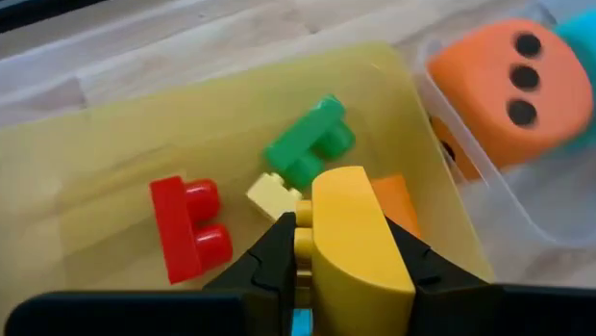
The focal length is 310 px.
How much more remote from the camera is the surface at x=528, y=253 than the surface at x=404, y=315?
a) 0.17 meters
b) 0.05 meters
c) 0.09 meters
a
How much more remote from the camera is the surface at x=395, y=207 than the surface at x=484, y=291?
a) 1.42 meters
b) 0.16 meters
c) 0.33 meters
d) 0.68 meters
b
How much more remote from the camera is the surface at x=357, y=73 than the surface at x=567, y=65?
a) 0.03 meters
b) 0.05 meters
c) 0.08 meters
c
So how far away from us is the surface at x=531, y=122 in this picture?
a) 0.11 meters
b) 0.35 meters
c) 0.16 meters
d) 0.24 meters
c
